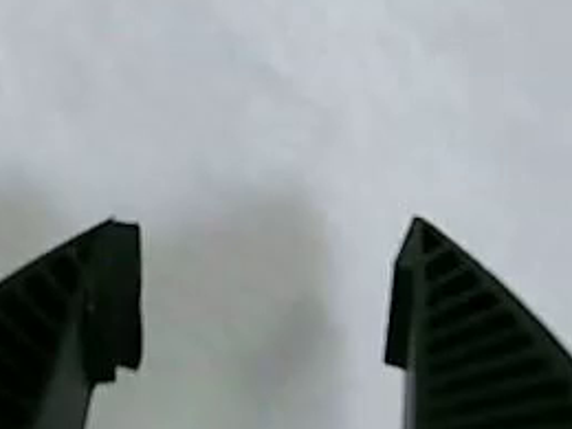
pixel (91, 199) further than 100 millimetres from cam
Reply YES or NO. YES
Where along the depth axis is pixel (421, 100), counting from the camera? About 142 millimetres
From this vantage point, how far off is pixel (130, 78)? About 141 millimetres
depth of pixel (188, 405) About 139 millimetres
What's the depth of pixel (377, 214) in this frame? About 141 millimetres
Let me know whether pixel (27, 18) is farther from the camera than 70 millimetres. Reply YES or NO. YES
From where this photo was taken, how far away is pixel (117, 12)? About 141 millimetres
Determine the distance from pixel (27, 18) to pixel (377, 214). About 58 millimetres
